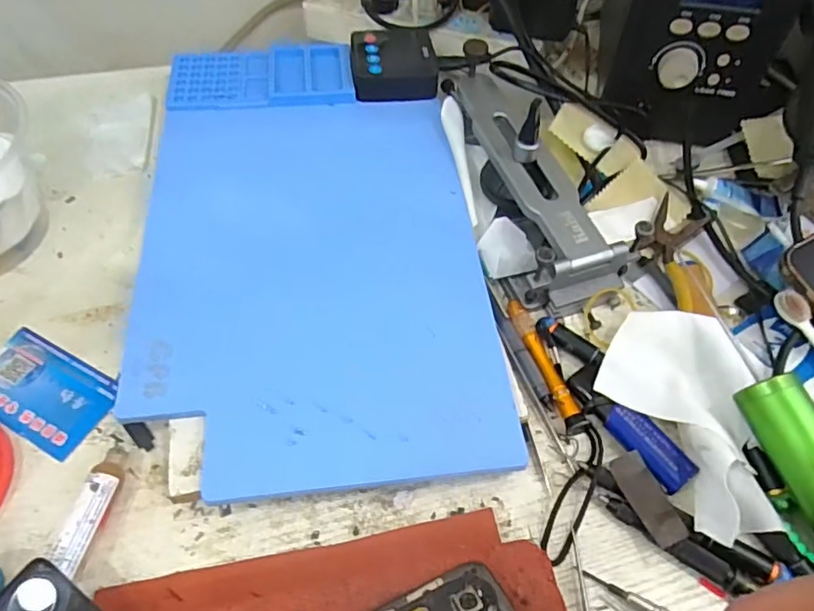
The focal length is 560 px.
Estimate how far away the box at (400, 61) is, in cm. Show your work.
Opposite edges: (350, 66), (438, 66)
True size ~ 7.4 cm
Apparent size = 438 - 350 = 88 px
Depth = focal length * true size / apparent size = 560 * 7.4 / 88 = 47.1 cm
